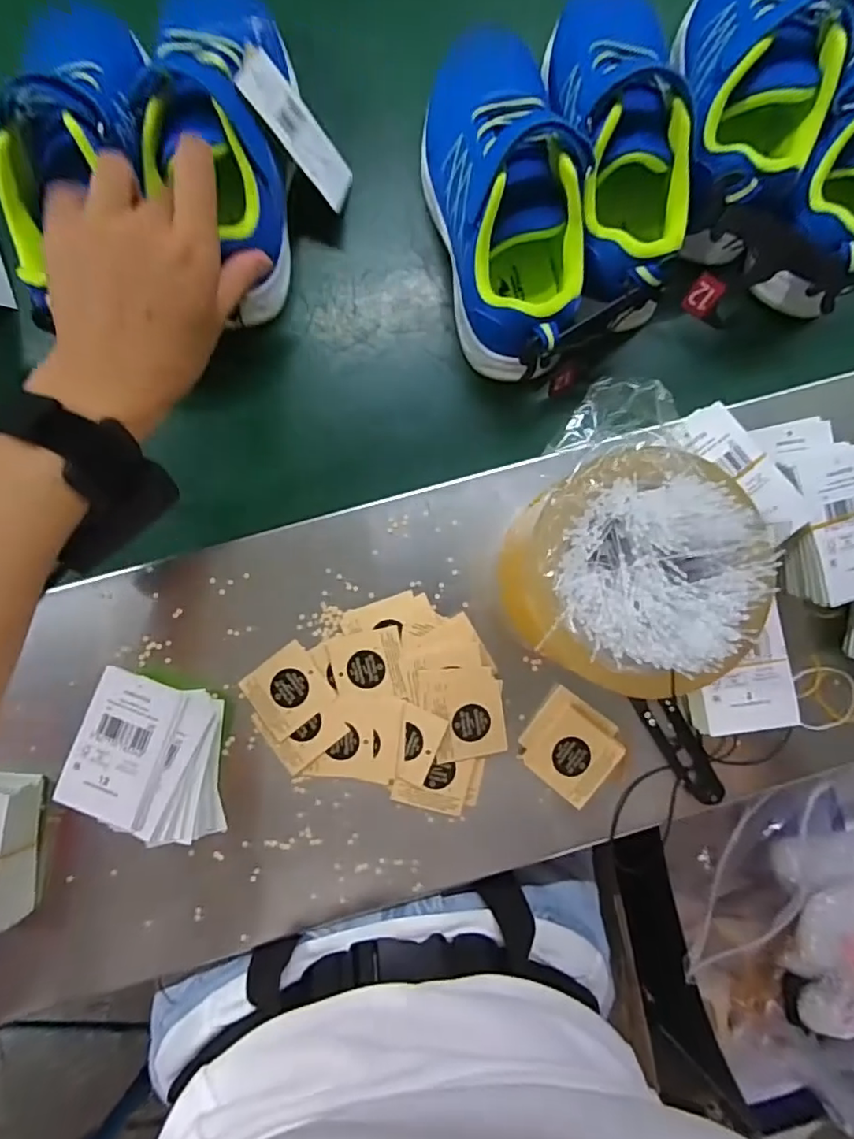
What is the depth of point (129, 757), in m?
0.315
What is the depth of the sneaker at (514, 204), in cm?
33.3
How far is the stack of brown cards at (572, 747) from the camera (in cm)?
34.2
